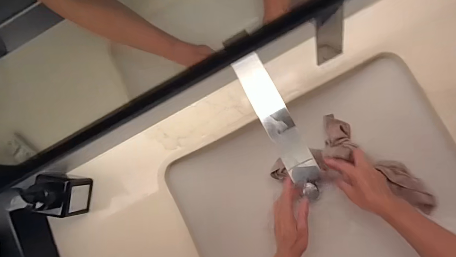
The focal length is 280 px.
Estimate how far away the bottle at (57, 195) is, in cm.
48.0
